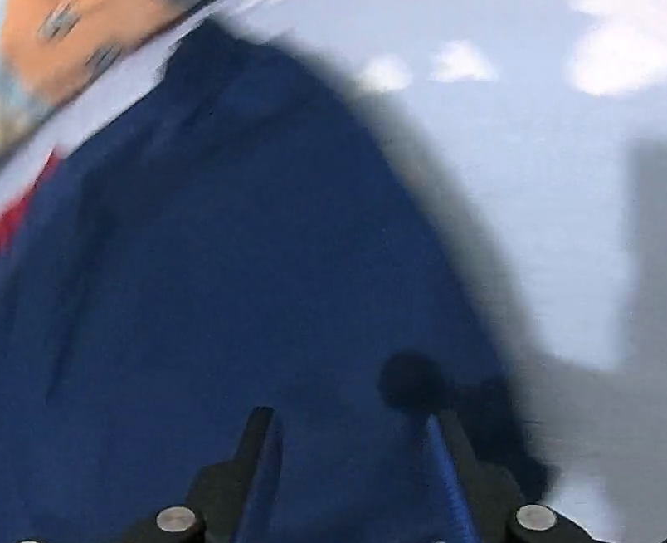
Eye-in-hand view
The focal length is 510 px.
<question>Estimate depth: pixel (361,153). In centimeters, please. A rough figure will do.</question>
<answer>Roughly 21 centimeters.</answer>
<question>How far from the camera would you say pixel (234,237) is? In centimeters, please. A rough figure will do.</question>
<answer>It's roughly 21 centimeters from the lens.</answer>
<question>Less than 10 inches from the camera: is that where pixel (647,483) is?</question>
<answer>yes</answer>
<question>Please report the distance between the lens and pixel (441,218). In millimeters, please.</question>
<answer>Roughly 192 millimeters.</answer>
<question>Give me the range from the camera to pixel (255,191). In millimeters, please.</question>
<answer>222 millimeters from the camera.</answer>
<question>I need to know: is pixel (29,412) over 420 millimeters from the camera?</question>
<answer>no</answer>
